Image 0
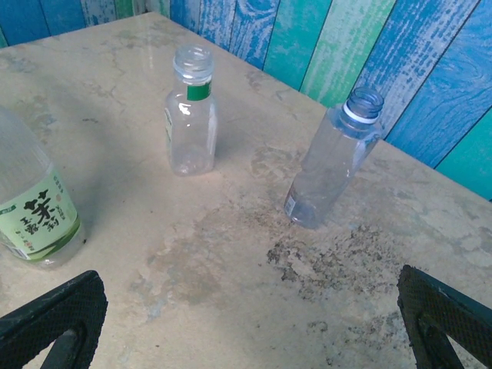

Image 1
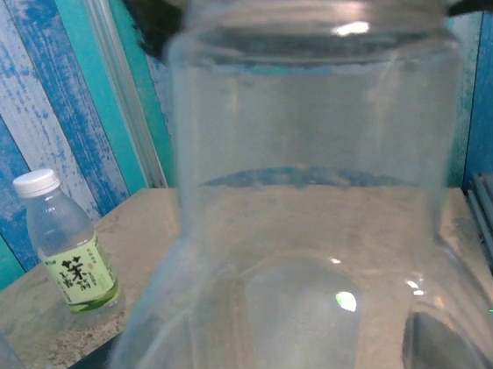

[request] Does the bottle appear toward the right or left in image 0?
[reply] Right
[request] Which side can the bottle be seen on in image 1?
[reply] Left
